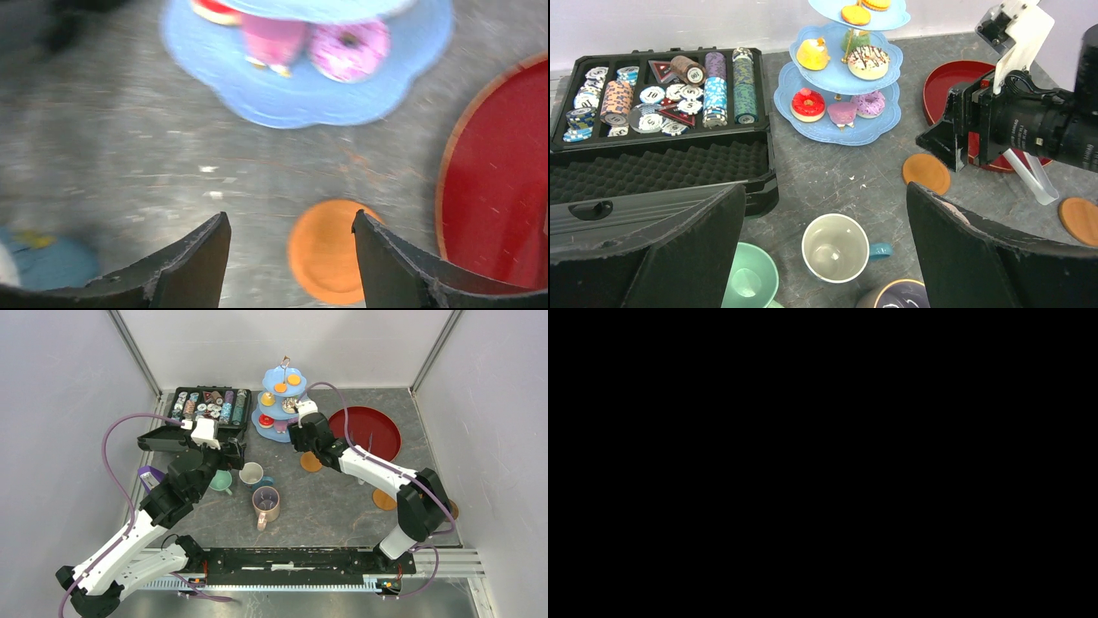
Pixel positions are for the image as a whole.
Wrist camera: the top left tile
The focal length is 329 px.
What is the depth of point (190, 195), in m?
0.293
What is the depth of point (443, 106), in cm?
30.3
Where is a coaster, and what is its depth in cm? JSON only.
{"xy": [324, 249], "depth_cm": 28.3}
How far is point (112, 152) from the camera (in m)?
0.296
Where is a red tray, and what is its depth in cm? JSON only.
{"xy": [507, 151], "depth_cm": 29.6}
